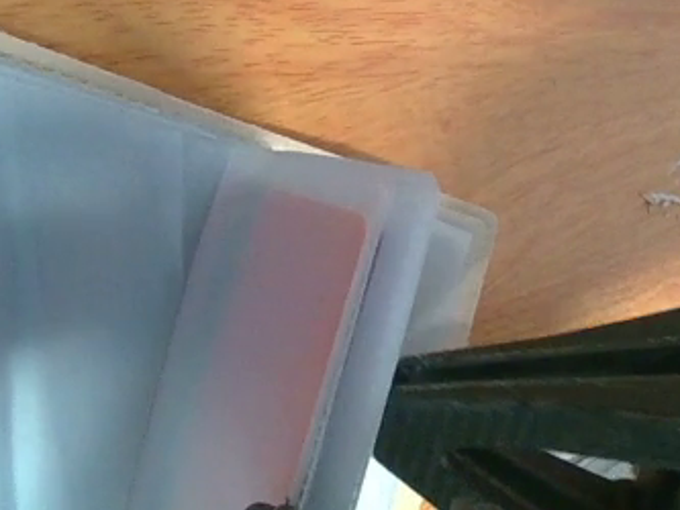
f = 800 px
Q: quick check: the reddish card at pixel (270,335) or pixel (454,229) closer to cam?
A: The reddish card at pixel (270,335)
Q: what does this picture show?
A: it's a close-up of a translucent plastic holder with something reddish inside, on a wooden-looking surface beside a dark gripper finger.
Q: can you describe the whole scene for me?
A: a cloudy, see-through plastic holder lies on a wood-grain surface, with a reddish panel showing through it. a dark gripper finger reaches in from the lower right, next to the holder's edge. there's also a small whitish bit on the wood near the right side.
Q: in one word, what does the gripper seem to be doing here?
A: grasping
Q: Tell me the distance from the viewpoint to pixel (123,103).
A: 132 mm
